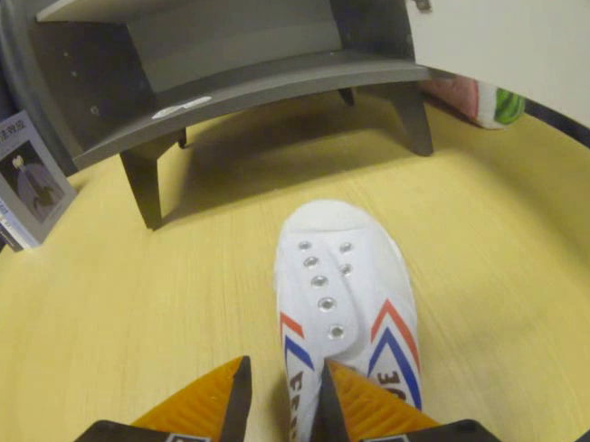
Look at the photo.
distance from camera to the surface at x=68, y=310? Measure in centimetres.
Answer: 24.2 centimeters
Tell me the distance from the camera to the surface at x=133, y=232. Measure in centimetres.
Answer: 32.5 centimeters
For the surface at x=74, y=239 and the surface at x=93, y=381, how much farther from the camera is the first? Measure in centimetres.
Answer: 17.7 centimeters
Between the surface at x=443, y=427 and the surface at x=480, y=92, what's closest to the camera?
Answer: The surface at x=443, y=427
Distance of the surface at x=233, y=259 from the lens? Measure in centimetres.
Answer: 26.0 centimeters
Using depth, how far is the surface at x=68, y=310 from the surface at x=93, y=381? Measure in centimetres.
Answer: 11.3 centimeters
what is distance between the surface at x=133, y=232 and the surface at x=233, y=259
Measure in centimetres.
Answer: 15.9 centimeters
